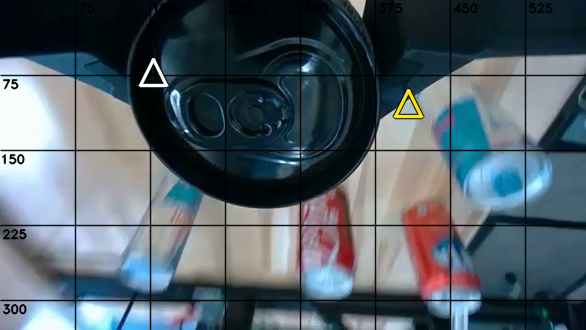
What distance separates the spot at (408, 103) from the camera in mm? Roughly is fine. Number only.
305

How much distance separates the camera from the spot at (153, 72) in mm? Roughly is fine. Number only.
68

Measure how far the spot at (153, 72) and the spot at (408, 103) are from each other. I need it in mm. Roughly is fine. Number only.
284

